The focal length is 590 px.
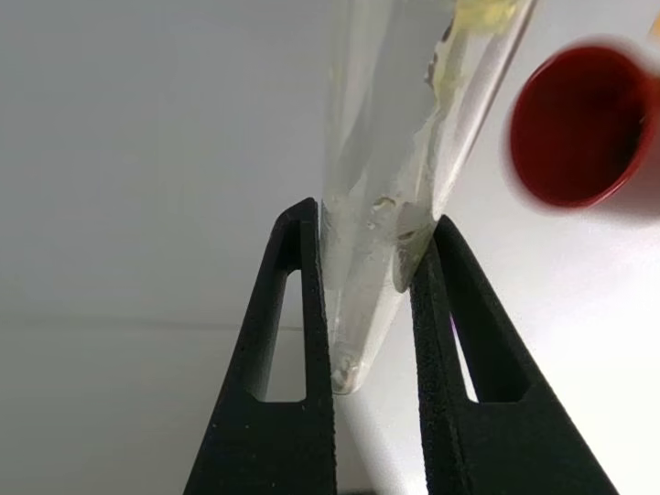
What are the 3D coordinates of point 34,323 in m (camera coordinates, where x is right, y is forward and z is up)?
(-0.261, 0.512, -0.067)

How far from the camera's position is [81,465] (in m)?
0.558

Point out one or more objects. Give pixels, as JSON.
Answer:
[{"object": "emptied test tube", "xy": [414, 98]}]

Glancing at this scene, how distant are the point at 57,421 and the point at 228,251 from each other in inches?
9.47

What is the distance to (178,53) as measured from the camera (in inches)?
15.78

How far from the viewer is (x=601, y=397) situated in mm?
357

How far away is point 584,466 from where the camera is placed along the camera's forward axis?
7.3 centimetres

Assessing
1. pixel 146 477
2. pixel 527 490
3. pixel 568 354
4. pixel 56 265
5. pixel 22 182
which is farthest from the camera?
pixel 146 477

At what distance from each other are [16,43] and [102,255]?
0.622 ft

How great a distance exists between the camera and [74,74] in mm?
387

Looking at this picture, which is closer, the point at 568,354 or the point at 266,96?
the point at 568,354

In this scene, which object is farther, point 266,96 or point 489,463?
point 266,96

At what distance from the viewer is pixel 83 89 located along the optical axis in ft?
1.298

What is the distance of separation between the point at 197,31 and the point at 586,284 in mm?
303

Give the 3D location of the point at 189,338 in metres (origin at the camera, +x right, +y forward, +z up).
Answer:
(-0.144, 0.601, -0.092)

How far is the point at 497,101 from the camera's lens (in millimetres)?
449

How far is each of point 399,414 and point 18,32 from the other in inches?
16.03

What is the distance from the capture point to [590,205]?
0.274 meters
